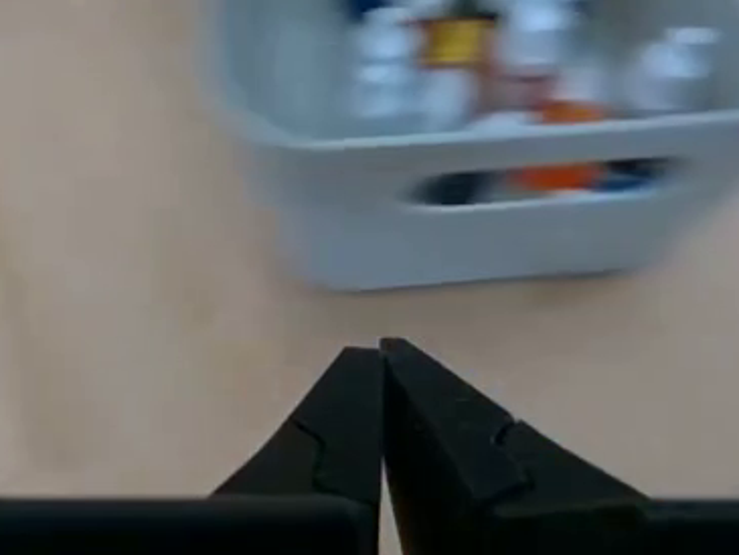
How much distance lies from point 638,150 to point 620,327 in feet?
0.21

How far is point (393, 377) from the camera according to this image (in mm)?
90

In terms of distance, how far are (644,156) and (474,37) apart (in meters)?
0.08

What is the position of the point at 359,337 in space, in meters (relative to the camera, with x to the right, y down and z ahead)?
(-0.003, 0.017, 0.190)

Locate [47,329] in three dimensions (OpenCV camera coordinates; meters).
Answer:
(-0.095, 0.015, 0.188)

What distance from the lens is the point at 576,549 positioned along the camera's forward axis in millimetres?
45

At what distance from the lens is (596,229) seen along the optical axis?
17.7 centimetres

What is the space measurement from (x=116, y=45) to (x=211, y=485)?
162mm

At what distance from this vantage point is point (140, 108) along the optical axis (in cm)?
22.2

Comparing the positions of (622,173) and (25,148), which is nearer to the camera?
(622,173)

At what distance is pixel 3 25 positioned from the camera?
23.7 cm

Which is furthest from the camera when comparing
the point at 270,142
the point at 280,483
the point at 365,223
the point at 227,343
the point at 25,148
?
the point at 25,148

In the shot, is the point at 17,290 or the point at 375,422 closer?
the point at 375,422

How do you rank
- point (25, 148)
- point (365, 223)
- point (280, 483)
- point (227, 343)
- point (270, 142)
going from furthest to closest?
point (25, 148) → point (227, 343) → point (365, 223) → point (270, 142) → point (280, 483)

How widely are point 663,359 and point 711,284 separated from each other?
0.03m

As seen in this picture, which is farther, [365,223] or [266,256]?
[266,256]

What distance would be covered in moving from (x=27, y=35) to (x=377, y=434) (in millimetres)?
235

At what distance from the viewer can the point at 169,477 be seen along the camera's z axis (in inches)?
6.78

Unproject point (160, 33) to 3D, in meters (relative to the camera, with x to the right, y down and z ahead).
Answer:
(-0.078, -0.091, 0.236)

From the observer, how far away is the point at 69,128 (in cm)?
21.8

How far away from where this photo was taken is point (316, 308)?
19.3cm

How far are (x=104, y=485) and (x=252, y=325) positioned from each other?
5.8 centimetres

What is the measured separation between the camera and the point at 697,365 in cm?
19.0
